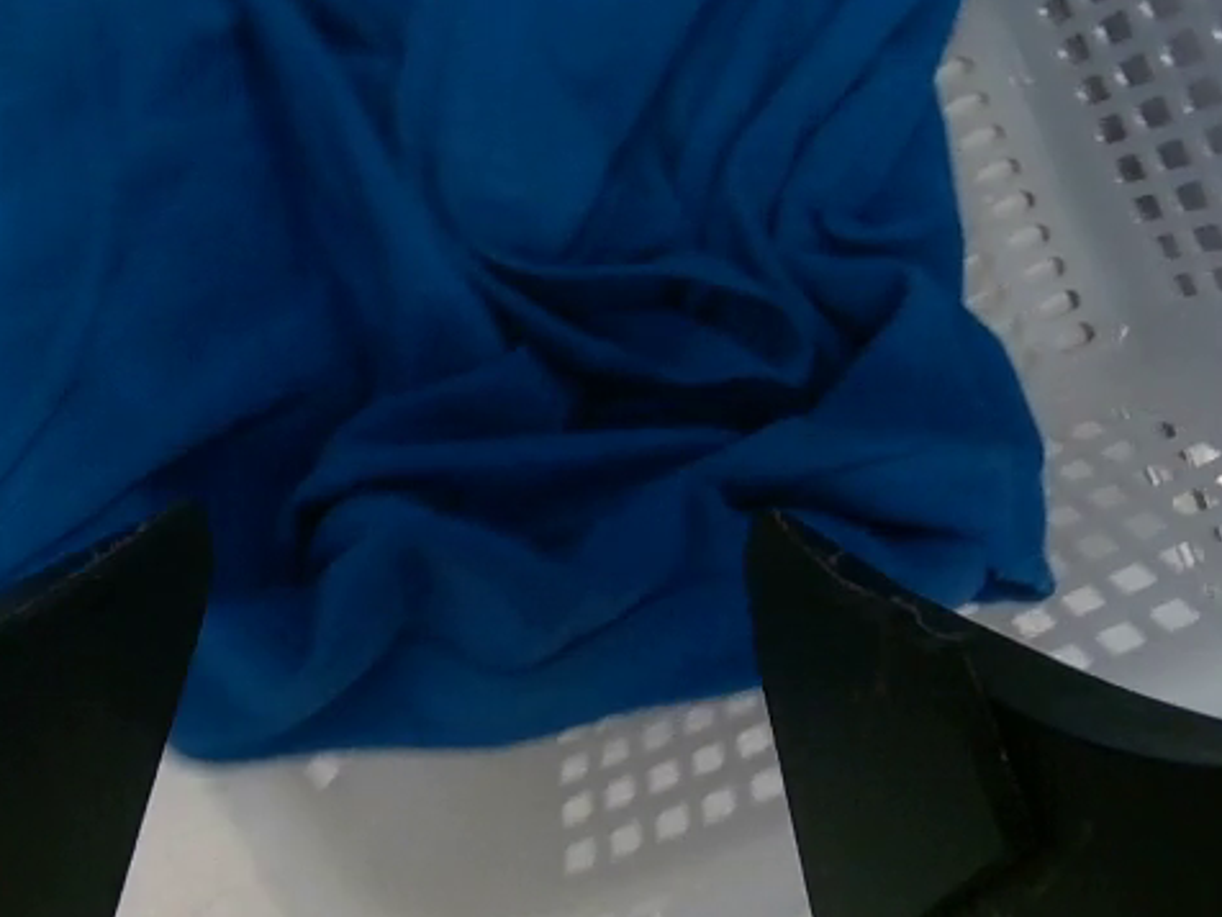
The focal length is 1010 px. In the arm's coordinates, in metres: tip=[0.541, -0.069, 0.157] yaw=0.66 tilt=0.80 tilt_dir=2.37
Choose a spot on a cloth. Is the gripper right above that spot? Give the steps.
Cloth: pixel (491, 242)
Where the gripper would land: (523, 481)
Offset right in the image ≈ -0.013 m
Offset up in the image ≈ 0.050 m
Image right, in the arm's axes = (cos(yaw), sin(yaw)) = (cos(0.66), sin(0.66)) = (0.790, 0.613)
Image up, in the arm's axes = (-sin(yaw), cos(yaw)) = (-0.613, 0.790)
Move = offset right × image right + offset up × image up = -0.013 × (0.790, 0.613) + 0.050 × (-0.613, 0.790) = (-0.041, 0.032) m
New position = tip + move = (0.541, -0.069) + (-0.041, 0.032) = (0.500, -0.037) m
Distance to move = √((-0.041)² + 0.032²) = 0.052 m
Lined up (within 0.02 m)? 0.052 ≥ 0.02, so no
